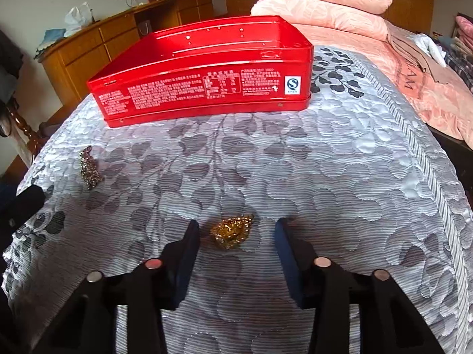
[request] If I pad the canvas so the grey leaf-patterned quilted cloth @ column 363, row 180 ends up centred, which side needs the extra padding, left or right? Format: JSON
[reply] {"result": "right"}
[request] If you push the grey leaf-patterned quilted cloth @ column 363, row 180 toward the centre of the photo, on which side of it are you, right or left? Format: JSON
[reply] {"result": "right"}
